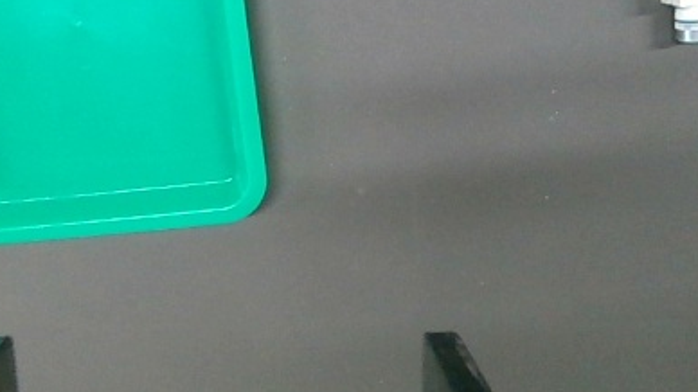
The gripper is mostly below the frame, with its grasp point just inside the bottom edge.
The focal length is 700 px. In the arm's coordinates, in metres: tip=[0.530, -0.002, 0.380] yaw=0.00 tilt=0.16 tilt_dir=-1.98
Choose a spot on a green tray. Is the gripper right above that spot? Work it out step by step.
Green tray: at (63, 0)
Where the gripper would land: (284, 79)
Error right in the picture ≈ -0.168 m
Error up in the picture ≈ 0.063 m
Picture right, in the arm's axes = (cos(yaw), sin(yaw)) = (cos(0.00), sin(0.00)) = (1.000, 0.000)
Picture up, in the arm's axes = (-sin(yaw), cos(yaw)) = (0.000, 1.000)
Move = error right × picture right + error up × picture up = -0.168 × (1.000, 0.000) + 0.063 × (0.000, 1.000) = (-0.168, 0.063) m
Target = tip + move = (0.530, -0.002) + (-0.168, 0.063) = (0.362, 0.061) m
Length of the move = √((-0.168)² + 0.063²) = 0.179 m
Lined up (within 0.02 m)? 0.179 ≥ 0.02, so no
